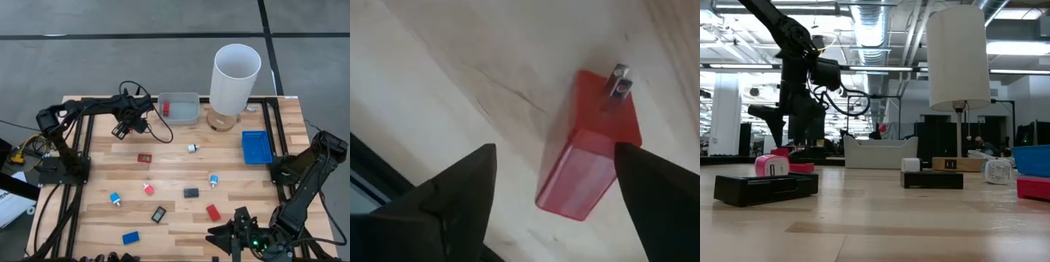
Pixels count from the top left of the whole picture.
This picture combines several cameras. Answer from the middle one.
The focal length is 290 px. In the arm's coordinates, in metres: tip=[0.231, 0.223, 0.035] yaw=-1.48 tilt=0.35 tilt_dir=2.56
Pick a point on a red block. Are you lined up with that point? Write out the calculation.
Red block: pixel (590, 156)
Going straight down, the gripper lands at: (564, 138)
Gap right in the picture ≈ 0.011 m
Gap up in the picture ≈ -0.006 m
Picture right, in the arm's axes = (cos(yaw), sin(yaw)) = (cos(-1.48), sin(-1.48)) = (0.091, -0.996)
Picture up, in the arm's axes = (-sin(yaw), cos(yaw)) = (0.996, 0.091)
Move = gap right × picture right + gap up × picture up = 0.011 × (0.091, -0.996) + (-0.006) × (0.996, 0.091) = (-0.005, -0.012) m
Target = tip + move = (0.231, 0.223) + (-0.005, -0.012) = (0.226, 0.211) m
Length of the move = √((-0.005)² + (-0.012)²) = 0.013 m
Lined up (within 0.02 m)? 0.013 < 0.02, so yes
